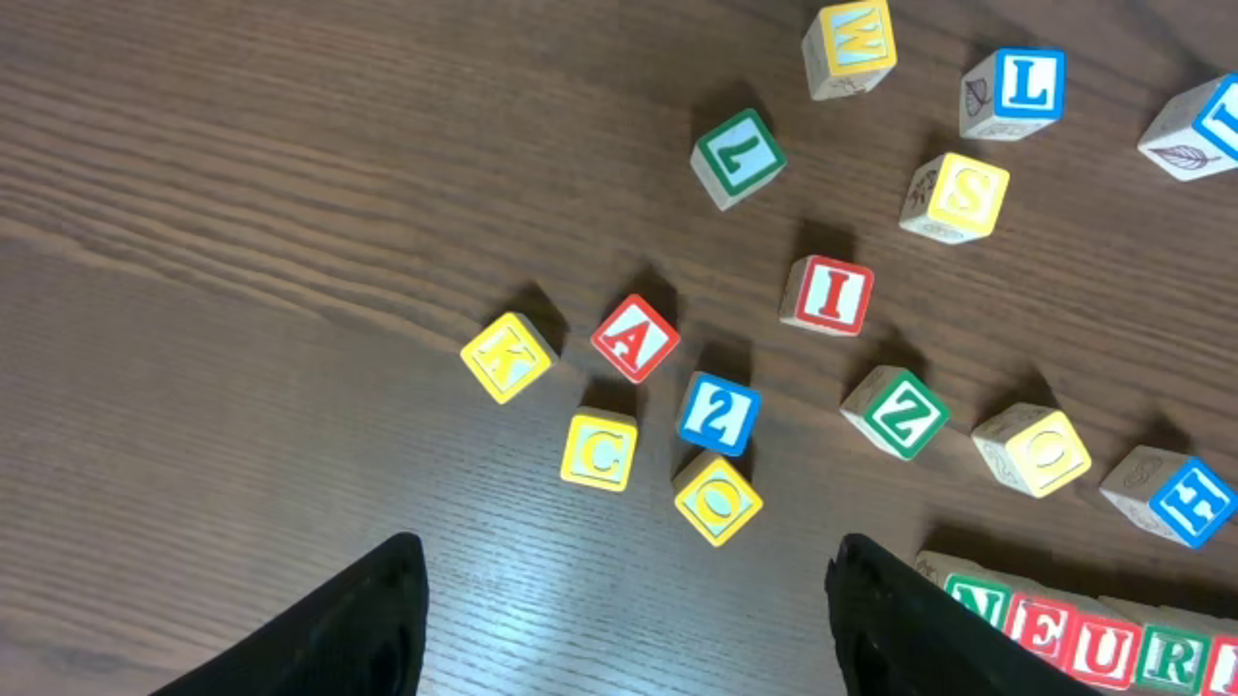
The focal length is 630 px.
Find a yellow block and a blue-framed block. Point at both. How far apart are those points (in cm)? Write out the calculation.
Yellow block: pixel (600, 451), depth ~ 27.7 cm
Blue-framed block: pixel (710, 437), depth ~ 27.6 cm
Gap across the image ~ 4.9 cm
Depth gap = 27.7 - 27.6 = 0.1 cm
Total distance = sqrt(gap across the image**2 + depth gap**2) = sqrt(4.9**2 + 0.1**2) = 4.9 cm
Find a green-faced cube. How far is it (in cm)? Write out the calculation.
Location: (737, 153)
Opposite edges: (716, 127), (755, 188)
Size in pixels = sqrt((755 - 716)**2 + (188 - 127)**2) = 72 px
Real size ~ 3.1 cm
Distance = focal length * real size / size in pixels = 630 * 3.1 / 72 = 27.1 cm
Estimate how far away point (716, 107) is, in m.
0.303
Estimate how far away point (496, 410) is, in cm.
30.8
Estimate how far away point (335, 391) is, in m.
0.308
